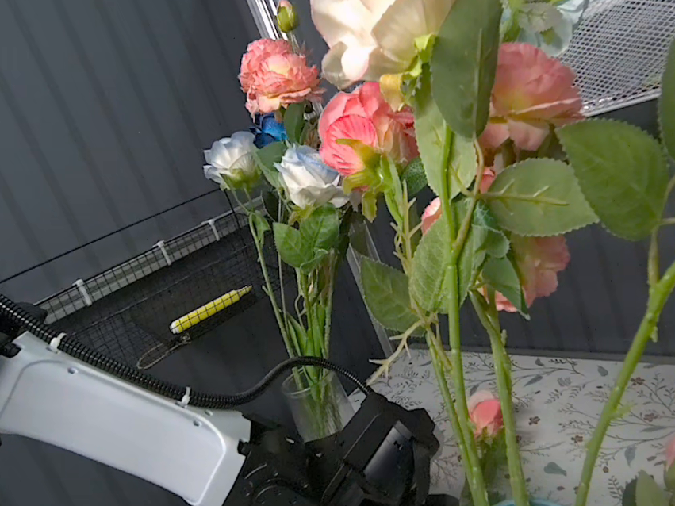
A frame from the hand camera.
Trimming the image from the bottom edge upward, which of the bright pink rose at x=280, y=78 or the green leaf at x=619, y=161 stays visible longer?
the bright pink rose
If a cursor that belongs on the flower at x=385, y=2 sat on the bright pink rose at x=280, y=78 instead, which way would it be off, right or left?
left
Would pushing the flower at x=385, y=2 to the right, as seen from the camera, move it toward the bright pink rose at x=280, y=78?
no
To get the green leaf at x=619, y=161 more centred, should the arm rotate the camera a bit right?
yes
